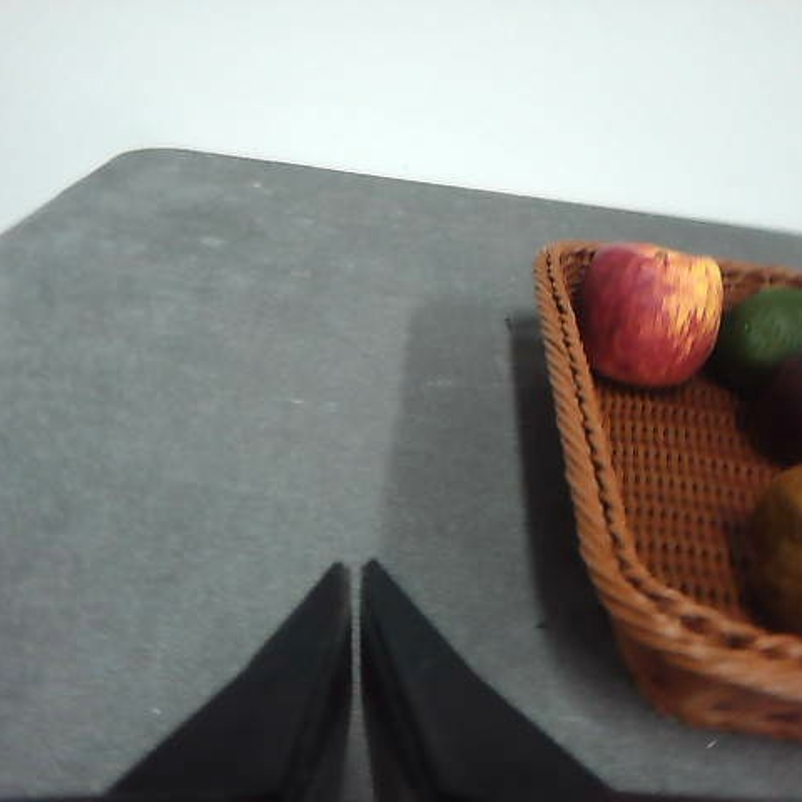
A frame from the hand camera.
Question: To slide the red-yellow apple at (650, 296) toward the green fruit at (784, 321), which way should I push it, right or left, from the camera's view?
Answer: right

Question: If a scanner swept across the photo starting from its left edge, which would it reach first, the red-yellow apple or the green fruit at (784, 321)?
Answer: the red-yellow apple

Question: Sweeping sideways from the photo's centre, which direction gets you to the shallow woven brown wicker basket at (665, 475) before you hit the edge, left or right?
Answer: right

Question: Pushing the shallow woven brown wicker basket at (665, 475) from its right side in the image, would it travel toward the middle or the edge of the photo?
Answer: the middle

